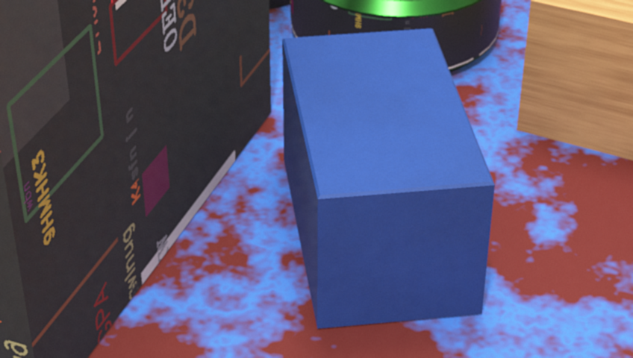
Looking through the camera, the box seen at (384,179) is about 40 centimeters away.
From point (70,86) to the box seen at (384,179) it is 9 centimeters.
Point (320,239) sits 40 centimeters from the camera.
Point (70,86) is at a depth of 36 centimeters.
